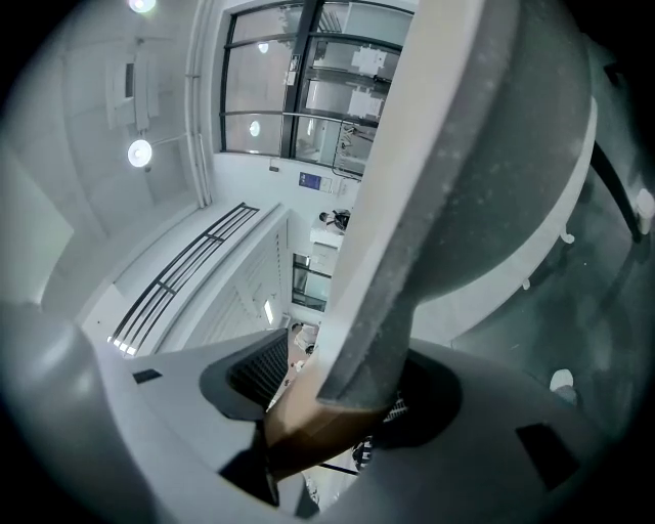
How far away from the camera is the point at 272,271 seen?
413.8 cm

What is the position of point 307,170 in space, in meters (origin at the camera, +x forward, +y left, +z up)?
(2.666, 0.355, 1.652)

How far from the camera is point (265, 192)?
3.129m

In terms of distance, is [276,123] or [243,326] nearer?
[276,123]

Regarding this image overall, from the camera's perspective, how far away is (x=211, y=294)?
1583mm

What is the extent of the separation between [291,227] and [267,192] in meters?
0.972

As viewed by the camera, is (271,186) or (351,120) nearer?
(351,120)

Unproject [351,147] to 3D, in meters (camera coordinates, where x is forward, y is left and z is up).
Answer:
(2.219, -0.415, 1.824)

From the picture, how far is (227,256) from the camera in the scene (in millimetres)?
2058

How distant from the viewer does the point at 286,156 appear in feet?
8.910

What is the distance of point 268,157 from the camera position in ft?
8.651

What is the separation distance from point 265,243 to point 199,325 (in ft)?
5.655

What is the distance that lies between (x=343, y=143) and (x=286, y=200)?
5.368 feet

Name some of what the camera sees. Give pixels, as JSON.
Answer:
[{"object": "wooden handle", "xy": [312, 431]}]

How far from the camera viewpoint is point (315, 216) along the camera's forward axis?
130.19 inches

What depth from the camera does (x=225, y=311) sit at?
7.515ft

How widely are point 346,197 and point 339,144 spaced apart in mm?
967
